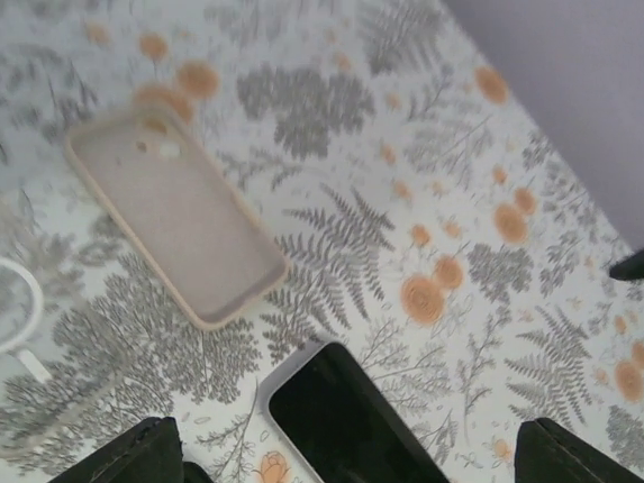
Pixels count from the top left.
the beige phone case near (152, 176) lateral side	left
fingertips to the beige phone case near (152, 176) along approach axis (metres)	0.240
